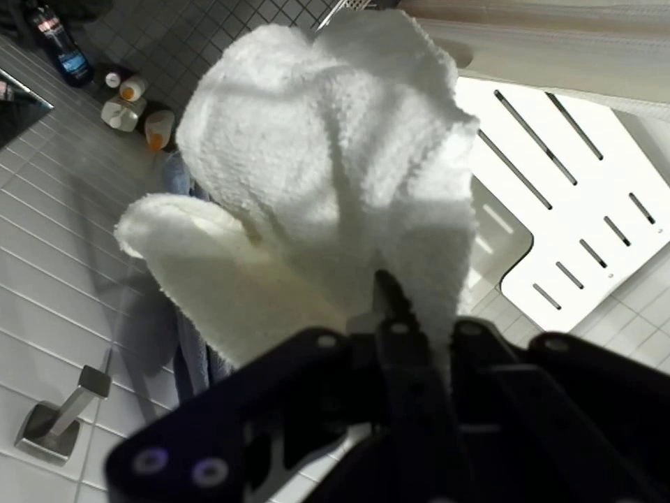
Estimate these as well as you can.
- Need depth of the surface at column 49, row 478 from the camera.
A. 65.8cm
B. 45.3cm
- B. 45.3cm
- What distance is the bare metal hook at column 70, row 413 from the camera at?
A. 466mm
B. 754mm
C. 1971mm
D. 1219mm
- A. 466mm
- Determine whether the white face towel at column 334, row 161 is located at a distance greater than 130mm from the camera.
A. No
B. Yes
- B. Yes
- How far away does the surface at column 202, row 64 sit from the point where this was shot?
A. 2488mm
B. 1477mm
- B. 1477mm
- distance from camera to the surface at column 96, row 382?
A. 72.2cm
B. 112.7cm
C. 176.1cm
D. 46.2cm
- D. 46.2cm
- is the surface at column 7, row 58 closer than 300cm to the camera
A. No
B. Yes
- B. Yes
